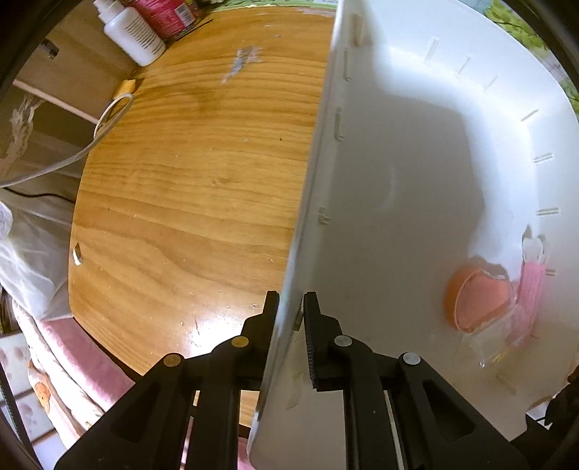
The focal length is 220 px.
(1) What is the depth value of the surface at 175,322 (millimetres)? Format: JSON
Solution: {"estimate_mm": 158}
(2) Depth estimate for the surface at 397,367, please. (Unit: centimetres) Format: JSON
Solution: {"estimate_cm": 6}
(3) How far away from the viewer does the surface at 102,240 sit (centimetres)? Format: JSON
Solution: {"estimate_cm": 17}
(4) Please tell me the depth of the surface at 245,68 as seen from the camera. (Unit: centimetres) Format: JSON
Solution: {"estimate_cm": 15}
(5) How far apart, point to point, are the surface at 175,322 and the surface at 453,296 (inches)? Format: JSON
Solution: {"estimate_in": 8}
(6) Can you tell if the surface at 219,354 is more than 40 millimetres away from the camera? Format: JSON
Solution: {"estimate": true}
